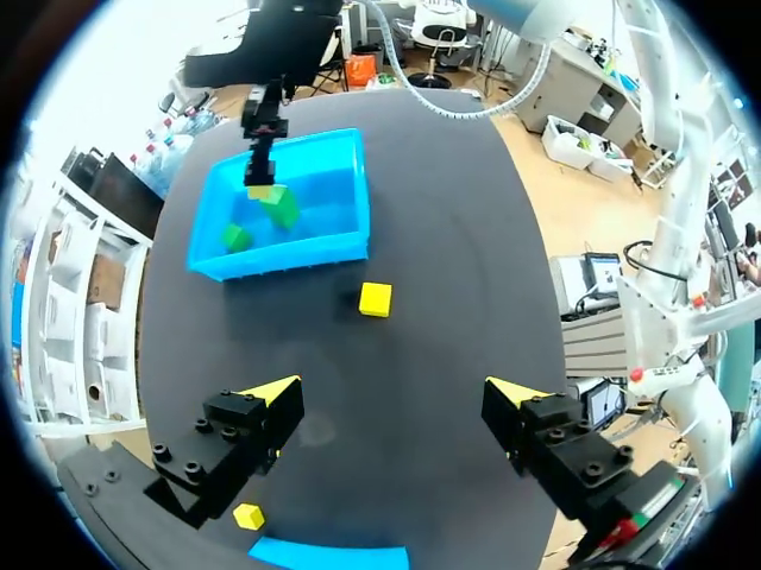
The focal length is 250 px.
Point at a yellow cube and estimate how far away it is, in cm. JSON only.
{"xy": [376, 293], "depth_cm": 26.5}
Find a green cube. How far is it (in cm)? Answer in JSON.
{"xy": [281, 207], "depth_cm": 26.5}
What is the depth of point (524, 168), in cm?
128.0
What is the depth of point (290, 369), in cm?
27.0
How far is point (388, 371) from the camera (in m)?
0.273
